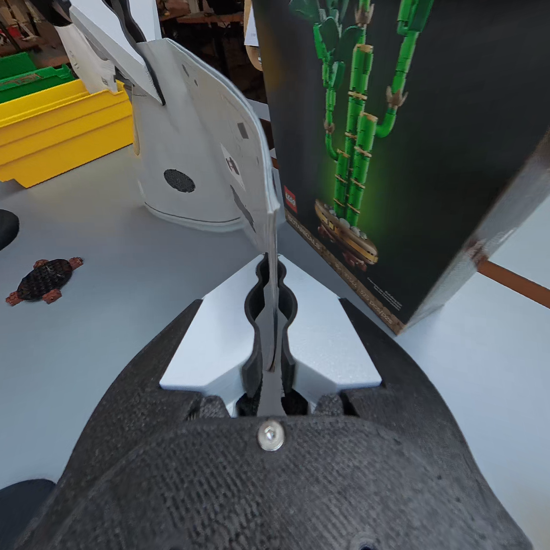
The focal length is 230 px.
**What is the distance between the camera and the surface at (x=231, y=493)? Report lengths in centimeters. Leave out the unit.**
4.2

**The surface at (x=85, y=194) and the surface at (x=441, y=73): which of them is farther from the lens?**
surface at (x=85, y=194)

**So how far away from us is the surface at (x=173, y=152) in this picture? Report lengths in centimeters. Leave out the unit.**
23.7

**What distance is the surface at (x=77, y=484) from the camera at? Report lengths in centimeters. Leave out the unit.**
4.6

